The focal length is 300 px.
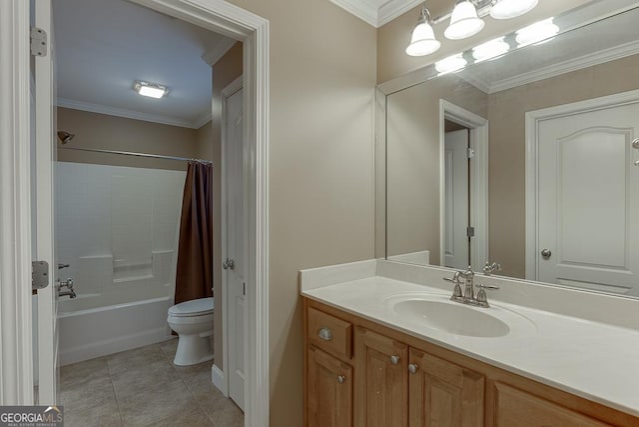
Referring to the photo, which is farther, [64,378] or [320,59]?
[64,378]

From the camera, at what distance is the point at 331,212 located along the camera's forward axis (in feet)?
5.35

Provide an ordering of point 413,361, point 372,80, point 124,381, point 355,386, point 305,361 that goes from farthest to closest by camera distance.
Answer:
point 124,381, point 372,80, point 305,361, point 355,386, point 413,361

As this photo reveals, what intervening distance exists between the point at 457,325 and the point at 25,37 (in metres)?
1.82

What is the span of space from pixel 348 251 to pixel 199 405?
1422 millimetres

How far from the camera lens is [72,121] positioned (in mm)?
3174

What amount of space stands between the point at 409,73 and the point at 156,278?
3187 millimetres

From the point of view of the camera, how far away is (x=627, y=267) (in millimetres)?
1080

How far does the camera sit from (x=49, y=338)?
956 millimetres

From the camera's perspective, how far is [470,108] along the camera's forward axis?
152cm

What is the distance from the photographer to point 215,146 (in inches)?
87.7

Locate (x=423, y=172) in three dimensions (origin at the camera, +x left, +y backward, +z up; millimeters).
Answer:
(-608, -1738, 239)

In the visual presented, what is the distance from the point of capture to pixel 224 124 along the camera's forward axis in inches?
82.3

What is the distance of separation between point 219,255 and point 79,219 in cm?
181

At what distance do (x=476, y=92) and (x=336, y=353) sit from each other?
4.61 feet

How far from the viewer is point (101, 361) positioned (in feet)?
8.34

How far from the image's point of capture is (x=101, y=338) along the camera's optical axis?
8.70 ft

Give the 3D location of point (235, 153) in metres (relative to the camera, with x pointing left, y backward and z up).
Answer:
(0.58, -2.04, 0.41)

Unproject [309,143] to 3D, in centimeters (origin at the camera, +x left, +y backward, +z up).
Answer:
(5, -153, 36)

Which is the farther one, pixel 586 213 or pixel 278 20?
pixel 278 20

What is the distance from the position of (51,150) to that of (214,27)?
790 millimetres

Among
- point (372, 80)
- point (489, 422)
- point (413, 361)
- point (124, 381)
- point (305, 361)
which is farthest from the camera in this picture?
point (124, 381)
